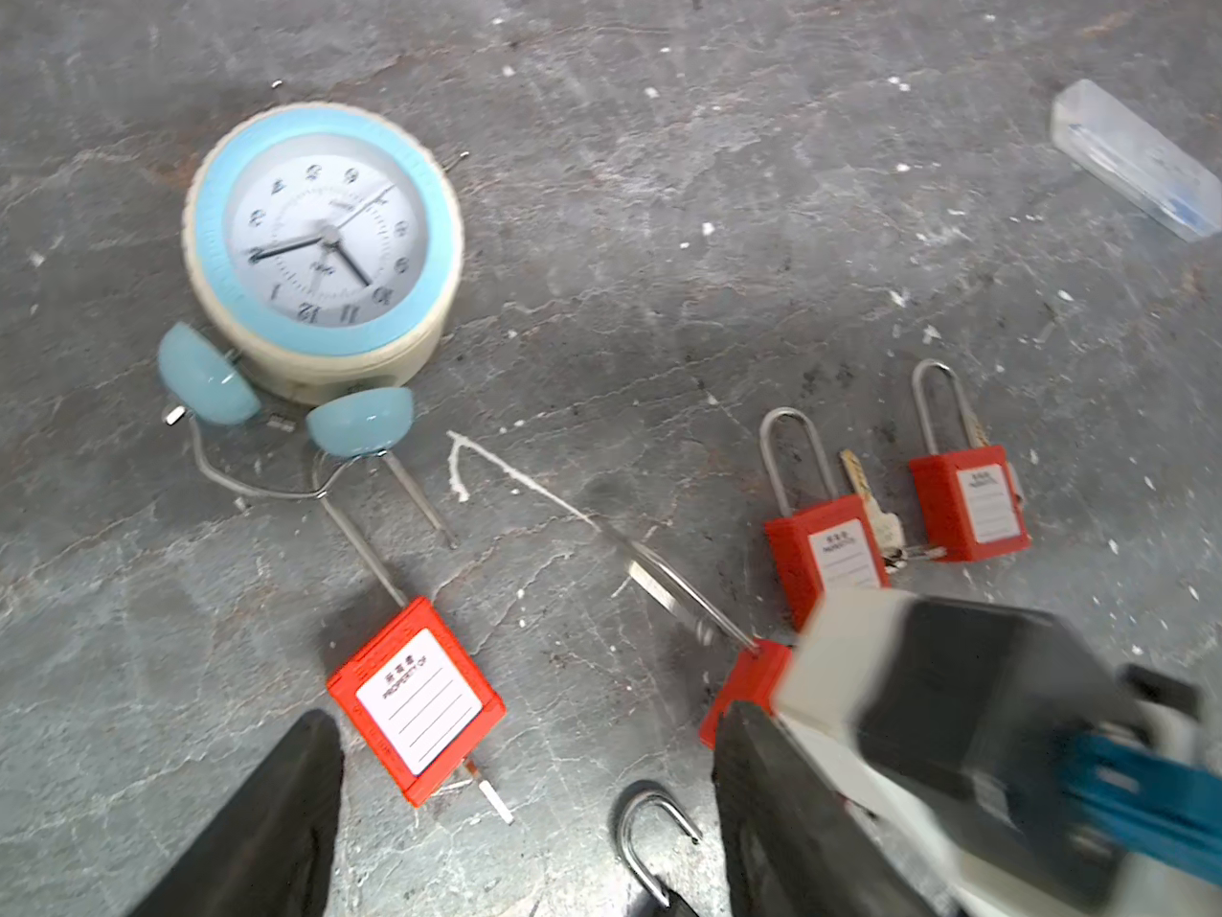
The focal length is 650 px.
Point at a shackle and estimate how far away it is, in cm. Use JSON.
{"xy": [643, 795], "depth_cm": 23.4}
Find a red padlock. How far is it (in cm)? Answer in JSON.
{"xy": [822, 540], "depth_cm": 25.9}
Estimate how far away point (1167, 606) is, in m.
0.338
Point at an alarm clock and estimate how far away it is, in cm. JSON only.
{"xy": [324, 213], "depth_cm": 20.0}
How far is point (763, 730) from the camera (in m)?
0.086
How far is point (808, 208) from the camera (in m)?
0.326
